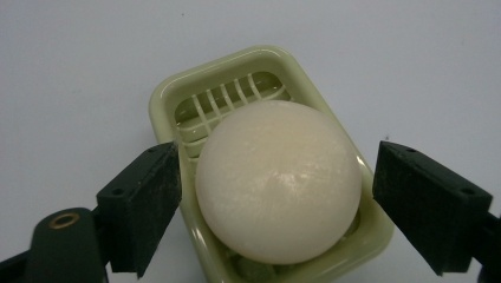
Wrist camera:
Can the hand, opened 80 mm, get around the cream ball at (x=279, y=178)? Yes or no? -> yes
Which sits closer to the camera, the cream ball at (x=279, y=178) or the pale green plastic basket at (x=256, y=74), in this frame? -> the cream ball
